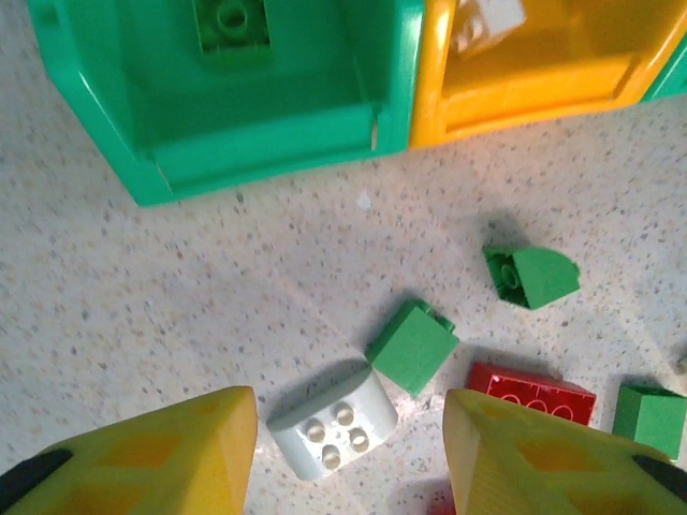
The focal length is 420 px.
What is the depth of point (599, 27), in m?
0.206
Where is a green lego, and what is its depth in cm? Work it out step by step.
Position in the image: (415, 342)
Edges: (389, 376), (437, 315)
Size in pixels = √((437 - 389)² + (376 - 315)²) = 78 px
Real size ≈ 4.0 cm
Depth = focal length × real size / size in pixels = 420 × 4.0 / 78 = 21.5 cm
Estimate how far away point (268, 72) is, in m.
0.203
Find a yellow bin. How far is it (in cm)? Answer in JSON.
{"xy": [561, 40], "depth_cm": 22.3}
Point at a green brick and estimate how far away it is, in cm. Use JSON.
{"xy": [649, 413], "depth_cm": 23.8}
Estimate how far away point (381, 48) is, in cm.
15.9
